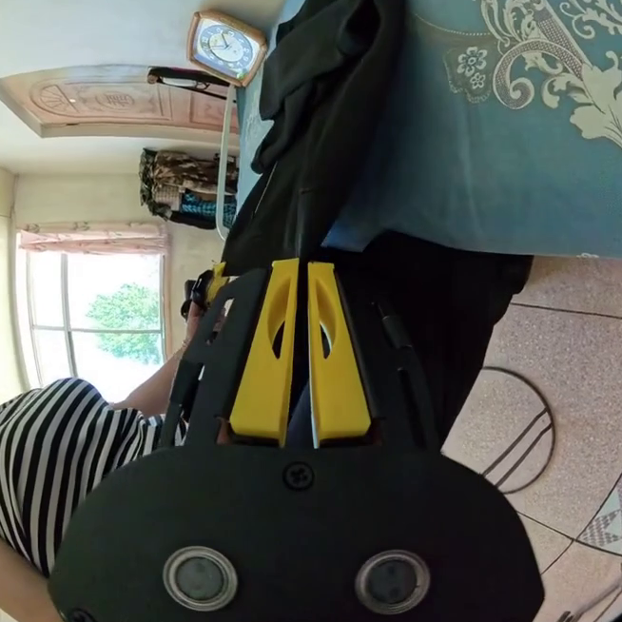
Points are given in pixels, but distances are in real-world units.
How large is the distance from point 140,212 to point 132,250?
16.28 inches

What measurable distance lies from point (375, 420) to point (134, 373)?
365.2cm

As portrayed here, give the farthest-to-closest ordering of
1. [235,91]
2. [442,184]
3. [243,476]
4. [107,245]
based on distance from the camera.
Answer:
[107,245]
[235,91]
[442,184]
[243,476]

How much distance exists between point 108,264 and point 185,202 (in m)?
1.30

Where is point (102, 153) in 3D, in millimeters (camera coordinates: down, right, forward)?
(-1318, -1862, 1629)

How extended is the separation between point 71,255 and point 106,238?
1.903ft

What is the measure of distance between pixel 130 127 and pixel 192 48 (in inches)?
45.90

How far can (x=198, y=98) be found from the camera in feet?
3.89

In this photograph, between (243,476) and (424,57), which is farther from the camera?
(424,57)

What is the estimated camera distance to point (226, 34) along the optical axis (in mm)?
599

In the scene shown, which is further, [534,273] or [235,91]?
[235,91]

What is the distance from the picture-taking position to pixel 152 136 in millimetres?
1496

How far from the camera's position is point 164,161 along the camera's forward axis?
1.72 meters

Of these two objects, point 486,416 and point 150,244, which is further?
point 150,244

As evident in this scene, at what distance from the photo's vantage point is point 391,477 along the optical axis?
50 mm

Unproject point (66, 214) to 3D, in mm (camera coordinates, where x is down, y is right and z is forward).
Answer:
(-917, -2618, 1967)

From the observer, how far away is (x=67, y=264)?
2204mm

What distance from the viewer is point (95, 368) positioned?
8.734ft

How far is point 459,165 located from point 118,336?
350.8cm

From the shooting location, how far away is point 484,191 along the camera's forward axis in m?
0.17

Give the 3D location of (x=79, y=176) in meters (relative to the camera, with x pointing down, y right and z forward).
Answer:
(-1.327, -2.480, 1.921)

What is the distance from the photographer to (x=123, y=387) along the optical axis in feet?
9.36

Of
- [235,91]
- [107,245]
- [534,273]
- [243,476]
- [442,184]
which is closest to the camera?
[243,476]
